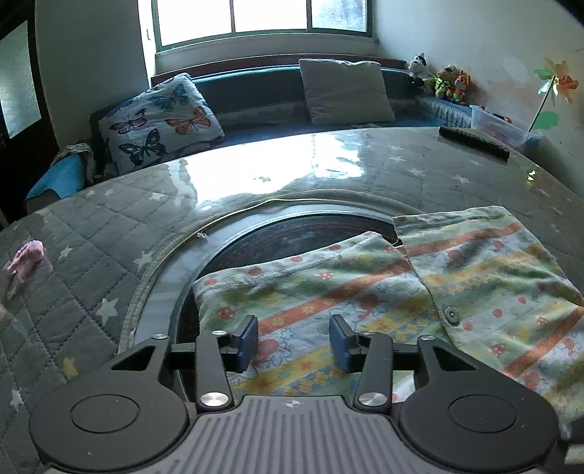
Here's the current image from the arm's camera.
1. Range to pixel column 328, row 147? Reply in plain English.
Around 15.3 inches.
2. In terms of distance from the camera, does pixel column 288, row 376 exceed pixel column 498, row 205?
no
3. Estimate the distance between the camera and pixel column 445, row 121. Reply in plain English.
Somewhere near 58.4 inches.
4. Depth of pixel column 515, row 201 from the viewer? Reply in plain English.
Depth: 11.1 inches.
5. Pixel column 244, row 191 or pixel column 311, row 81, farther from camera? Reply in plain English.
That's pixel column 311, row 81.
